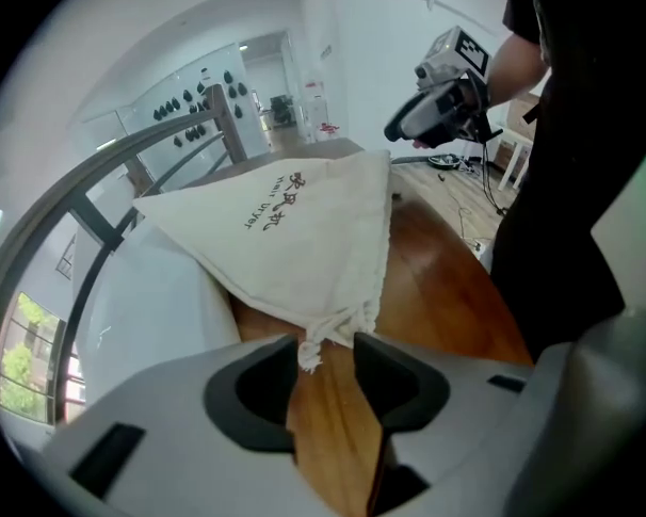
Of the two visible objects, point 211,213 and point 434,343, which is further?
point 211,213

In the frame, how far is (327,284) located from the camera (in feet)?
0.473

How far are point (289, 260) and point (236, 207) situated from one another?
11.6cm

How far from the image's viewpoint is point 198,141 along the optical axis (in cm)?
245.7

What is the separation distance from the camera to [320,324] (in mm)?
127

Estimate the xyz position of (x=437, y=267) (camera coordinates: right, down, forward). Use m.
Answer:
(0.124, 0.010, 0.153)

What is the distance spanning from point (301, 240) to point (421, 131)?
189 mm

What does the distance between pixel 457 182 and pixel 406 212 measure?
1.872 meters

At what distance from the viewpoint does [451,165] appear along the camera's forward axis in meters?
1.397

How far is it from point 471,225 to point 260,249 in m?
1.513

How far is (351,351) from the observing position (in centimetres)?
12.1

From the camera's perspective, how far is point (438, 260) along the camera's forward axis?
156 mm

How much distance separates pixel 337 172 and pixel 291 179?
0.230 ft

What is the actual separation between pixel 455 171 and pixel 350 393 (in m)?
2.365

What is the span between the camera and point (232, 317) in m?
0.147

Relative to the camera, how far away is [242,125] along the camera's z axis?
2.476m

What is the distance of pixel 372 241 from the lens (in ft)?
0.481

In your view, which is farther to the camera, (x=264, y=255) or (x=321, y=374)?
(x=264, y=255)

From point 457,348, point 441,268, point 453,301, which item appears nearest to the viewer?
point 457,348

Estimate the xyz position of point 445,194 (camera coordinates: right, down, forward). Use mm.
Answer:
(1139, -597, 1222)

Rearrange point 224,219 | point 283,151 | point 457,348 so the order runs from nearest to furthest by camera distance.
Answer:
1. point 457,348
2. point 224,219
3. point 283,151

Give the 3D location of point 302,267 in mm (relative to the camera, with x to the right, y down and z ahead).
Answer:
(-20, 8, 155)

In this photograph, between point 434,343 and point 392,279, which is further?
point 392,279
